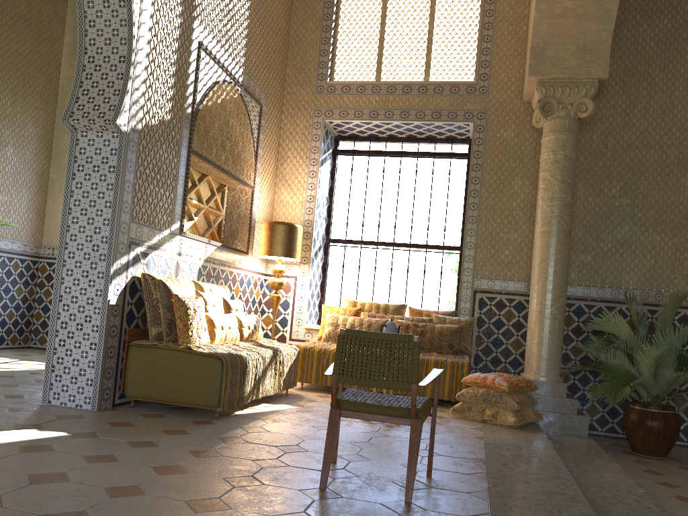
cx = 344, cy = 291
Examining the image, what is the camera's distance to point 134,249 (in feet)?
23.1

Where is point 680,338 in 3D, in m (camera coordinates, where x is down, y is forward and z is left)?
(0.67, 8.37, -4.74)

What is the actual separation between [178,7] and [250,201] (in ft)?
11.6

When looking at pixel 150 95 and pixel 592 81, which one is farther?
pixel 592 81

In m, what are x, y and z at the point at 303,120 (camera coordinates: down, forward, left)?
(-3.30, 11.49, 0.78)

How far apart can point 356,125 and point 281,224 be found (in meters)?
2.77

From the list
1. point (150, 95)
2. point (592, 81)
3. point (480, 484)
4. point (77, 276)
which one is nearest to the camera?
point (480, 484)

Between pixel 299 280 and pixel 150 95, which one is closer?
pixel 150 95

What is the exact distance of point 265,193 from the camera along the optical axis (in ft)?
36.2

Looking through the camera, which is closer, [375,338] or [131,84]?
[375,338]

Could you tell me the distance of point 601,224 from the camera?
33.5ft

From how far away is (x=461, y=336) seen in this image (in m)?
10.1

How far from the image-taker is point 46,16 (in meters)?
12.2

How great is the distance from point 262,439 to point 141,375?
185 centimetres

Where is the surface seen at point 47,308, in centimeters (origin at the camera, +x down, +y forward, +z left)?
(37, 1248, 622)

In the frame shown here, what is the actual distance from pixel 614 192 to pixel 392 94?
4325 millimetres

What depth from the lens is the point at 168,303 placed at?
706 centimetres

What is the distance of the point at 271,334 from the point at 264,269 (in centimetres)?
125

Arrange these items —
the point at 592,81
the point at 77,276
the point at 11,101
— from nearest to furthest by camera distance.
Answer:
the point at 77,276
the point at 592,81
the point at 11,101

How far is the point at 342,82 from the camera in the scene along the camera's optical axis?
11355mm

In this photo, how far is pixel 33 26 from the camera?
1192 centimetres

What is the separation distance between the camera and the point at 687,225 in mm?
9926

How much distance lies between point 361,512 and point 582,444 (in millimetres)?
5310
